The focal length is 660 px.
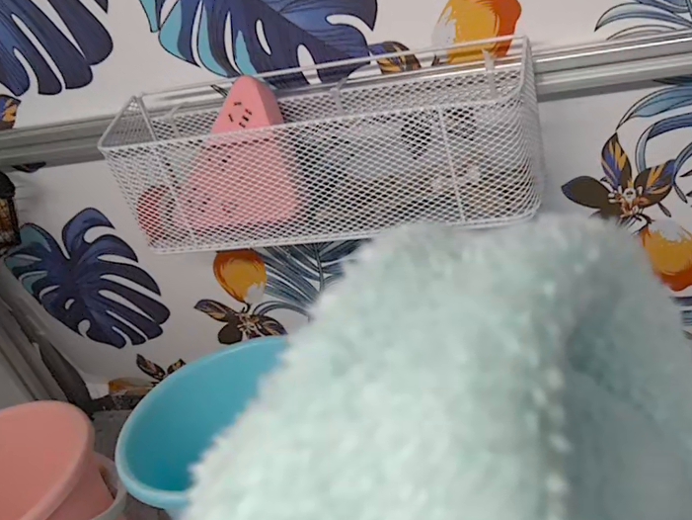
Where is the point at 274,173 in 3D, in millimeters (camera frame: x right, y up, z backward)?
(-58, 71, -652)

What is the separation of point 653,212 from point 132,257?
0.655m

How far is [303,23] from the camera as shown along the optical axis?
68.4 centimetres

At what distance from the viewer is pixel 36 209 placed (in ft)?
3.129

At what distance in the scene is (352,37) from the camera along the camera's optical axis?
673 millimetres

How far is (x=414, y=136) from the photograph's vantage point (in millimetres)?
591

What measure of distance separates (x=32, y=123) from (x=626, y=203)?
2.201ft

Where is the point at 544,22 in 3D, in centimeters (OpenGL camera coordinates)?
(18.2, 19.9, -59.9)

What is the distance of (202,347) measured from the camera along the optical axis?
997 mm

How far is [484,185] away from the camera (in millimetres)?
572

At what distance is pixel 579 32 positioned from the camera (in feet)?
1.940

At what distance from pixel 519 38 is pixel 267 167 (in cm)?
25.8

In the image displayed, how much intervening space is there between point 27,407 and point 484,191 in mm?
550

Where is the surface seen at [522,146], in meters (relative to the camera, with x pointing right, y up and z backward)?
(0.154, 0.090, -0.563)

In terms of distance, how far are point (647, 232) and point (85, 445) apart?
607 millimetres

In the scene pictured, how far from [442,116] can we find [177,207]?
0.918 ft

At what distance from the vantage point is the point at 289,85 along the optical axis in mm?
724

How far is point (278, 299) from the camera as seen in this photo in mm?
896
